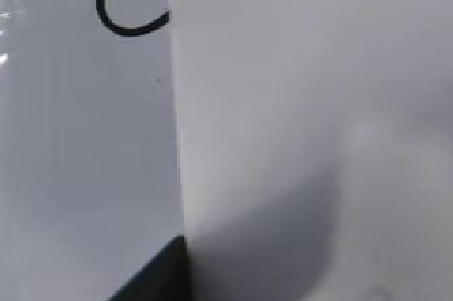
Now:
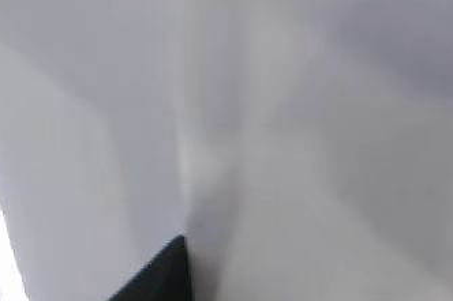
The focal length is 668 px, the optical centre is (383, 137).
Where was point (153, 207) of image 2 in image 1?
out of view
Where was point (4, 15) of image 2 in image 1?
out of view
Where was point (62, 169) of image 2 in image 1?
out of view
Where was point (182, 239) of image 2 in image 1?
on the gripper
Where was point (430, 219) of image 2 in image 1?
out of view
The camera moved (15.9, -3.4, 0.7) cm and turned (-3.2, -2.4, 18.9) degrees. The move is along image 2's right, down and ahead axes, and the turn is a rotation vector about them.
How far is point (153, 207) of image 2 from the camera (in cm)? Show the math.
Match in image 1: out of view, so can't triangulate
Depth ≈ 16.2 cm
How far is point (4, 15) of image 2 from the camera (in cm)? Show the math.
Match in image 1: out of view, so can't triangulate
Depth ≈ 14.2 cm
